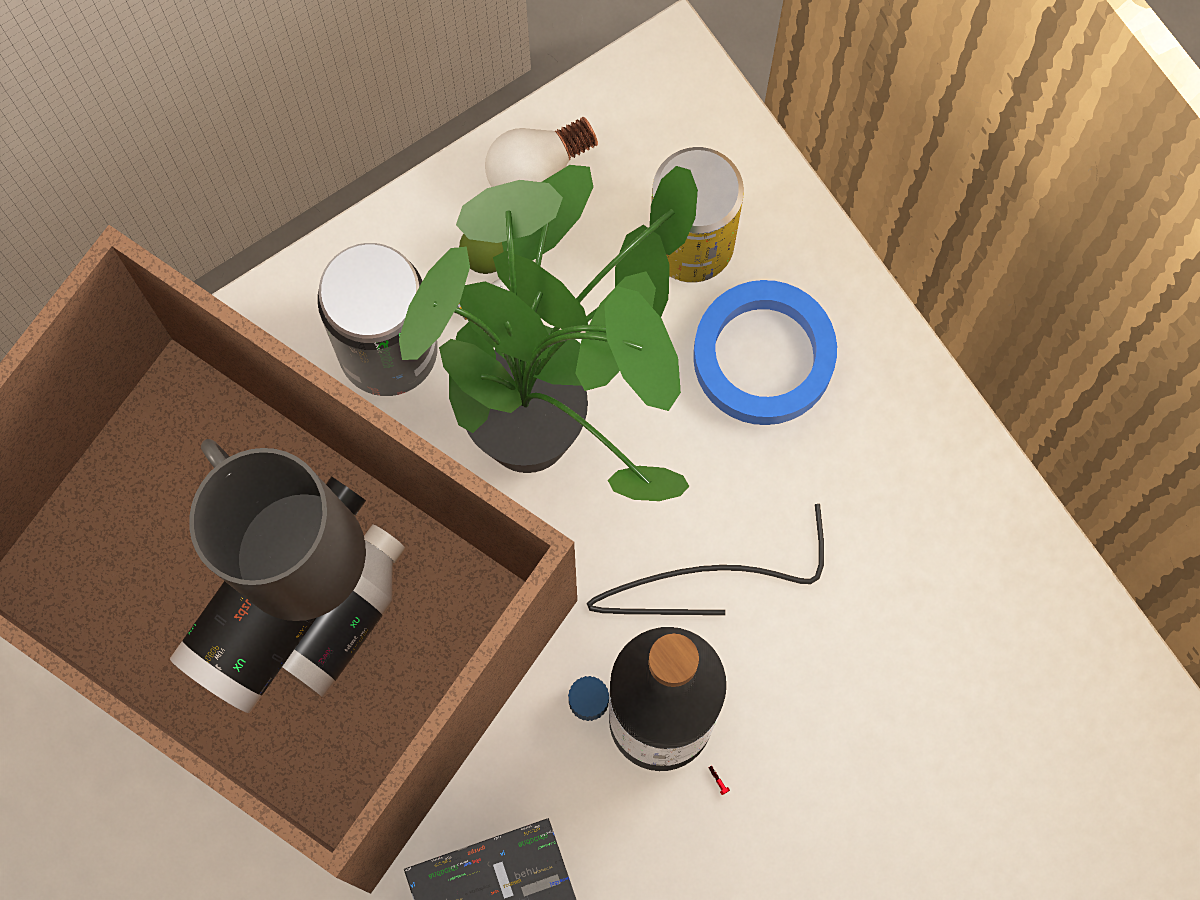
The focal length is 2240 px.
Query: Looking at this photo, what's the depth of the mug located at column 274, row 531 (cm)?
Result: 154
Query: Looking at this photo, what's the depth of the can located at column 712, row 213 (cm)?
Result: 161
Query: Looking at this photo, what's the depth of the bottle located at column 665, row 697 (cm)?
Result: 141
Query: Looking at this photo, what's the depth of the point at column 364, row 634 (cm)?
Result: 162
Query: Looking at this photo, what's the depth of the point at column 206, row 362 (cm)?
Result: 170
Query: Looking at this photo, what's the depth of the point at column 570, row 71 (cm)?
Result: 176
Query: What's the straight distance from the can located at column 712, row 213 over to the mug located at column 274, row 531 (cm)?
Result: 38
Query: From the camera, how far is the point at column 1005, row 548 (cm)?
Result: 167
